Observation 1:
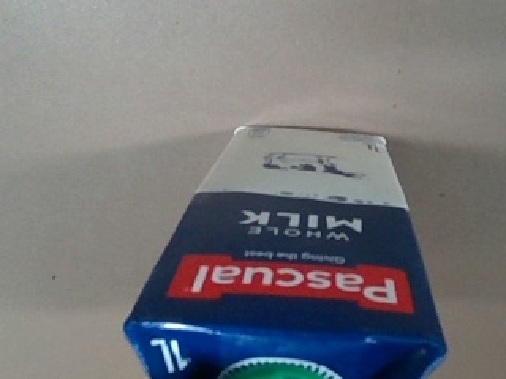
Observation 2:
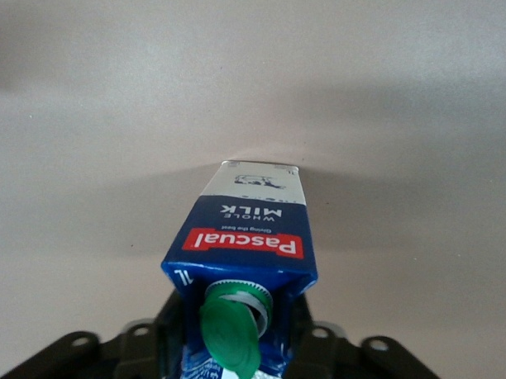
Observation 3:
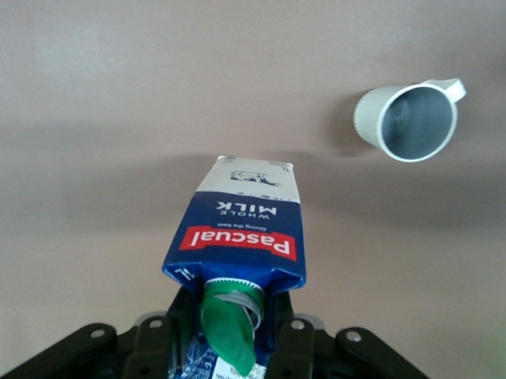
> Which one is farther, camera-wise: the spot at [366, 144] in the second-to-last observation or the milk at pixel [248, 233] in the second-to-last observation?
The spot at [366, 144] in the second-to-last observation lies farther out.
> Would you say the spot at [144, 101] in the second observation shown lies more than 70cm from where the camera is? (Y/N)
N
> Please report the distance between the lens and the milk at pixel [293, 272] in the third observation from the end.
It's about 15.0cm away.
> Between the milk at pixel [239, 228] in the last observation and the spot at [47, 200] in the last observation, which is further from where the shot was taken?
I'd go with the spot at [47, 200] in the last observation.
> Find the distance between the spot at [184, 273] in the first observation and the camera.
Roughly 15.0cm from the viewpoint.
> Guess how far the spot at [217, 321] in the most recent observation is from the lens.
It's about 13.1cm away.
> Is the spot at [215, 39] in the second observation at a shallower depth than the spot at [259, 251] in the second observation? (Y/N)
N
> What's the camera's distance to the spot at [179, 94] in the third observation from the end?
30.6cm from the camera.
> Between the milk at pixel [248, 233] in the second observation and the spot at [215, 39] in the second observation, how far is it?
roughly 19.9cm
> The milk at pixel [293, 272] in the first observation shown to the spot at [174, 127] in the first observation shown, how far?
approx 17.6cm
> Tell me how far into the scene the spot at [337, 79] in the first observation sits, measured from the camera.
Close to 29.6cm.
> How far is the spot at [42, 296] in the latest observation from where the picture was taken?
Maybe 51.3cm.
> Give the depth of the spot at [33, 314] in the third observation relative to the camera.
52.4cm or so.
